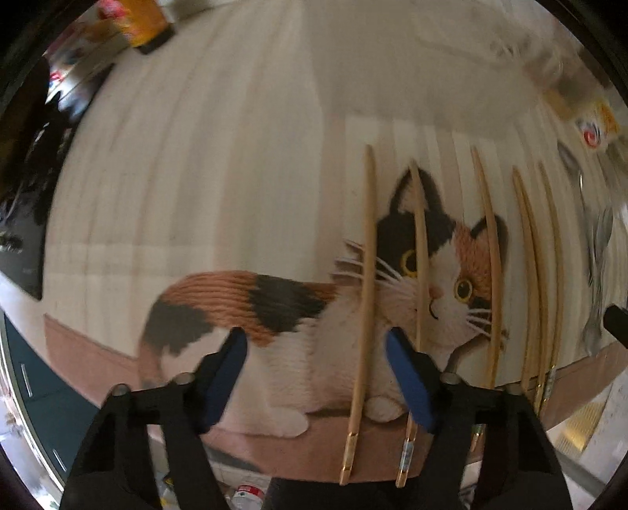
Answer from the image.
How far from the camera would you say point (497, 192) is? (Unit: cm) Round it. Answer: I'd say 13 centimeters.
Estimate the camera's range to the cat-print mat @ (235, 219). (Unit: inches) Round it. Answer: It's 5 inches away.
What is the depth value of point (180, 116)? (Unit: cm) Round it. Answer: It's roughly 15 centimeters from the lens.
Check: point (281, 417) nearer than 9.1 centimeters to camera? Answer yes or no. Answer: No.
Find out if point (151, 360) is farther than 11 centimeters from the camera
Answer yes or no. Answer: Yes.
